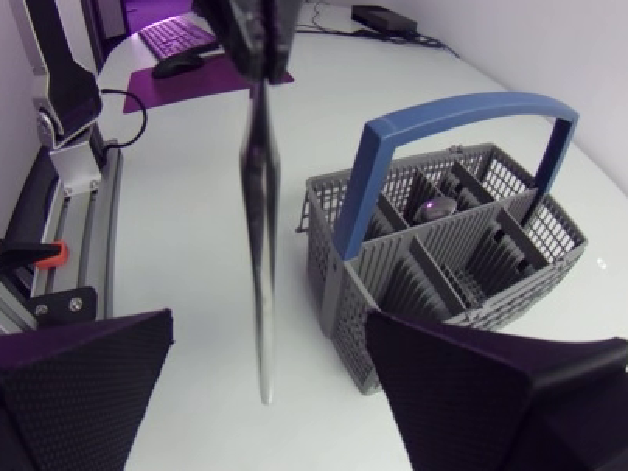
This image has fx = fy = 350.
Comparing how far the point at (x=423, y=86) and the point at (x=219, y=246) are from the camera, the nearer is the point at (x=219, y=246).
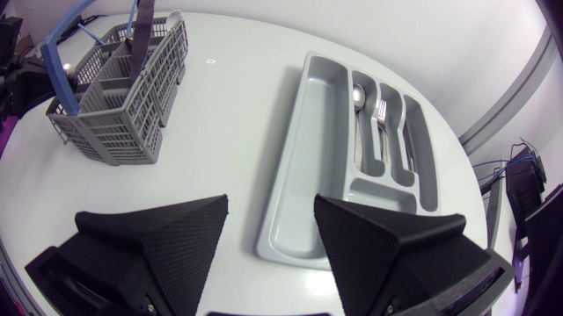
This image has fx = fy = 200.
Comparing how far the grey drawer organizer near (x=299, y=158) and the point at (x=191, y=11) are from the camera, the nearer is the grey drawer organizer near (x=299, y=158).
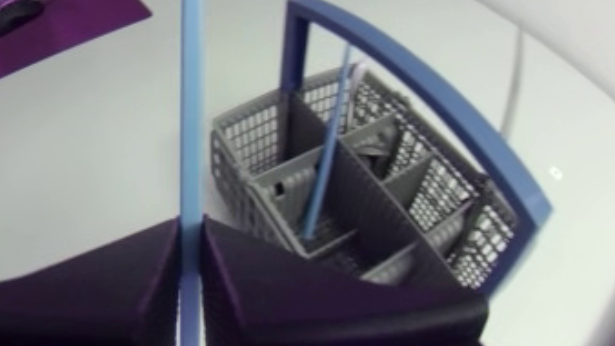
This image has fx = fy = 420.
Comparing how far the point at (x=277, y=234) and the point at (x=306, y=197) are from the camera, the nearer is the point at (x=277, y=234).
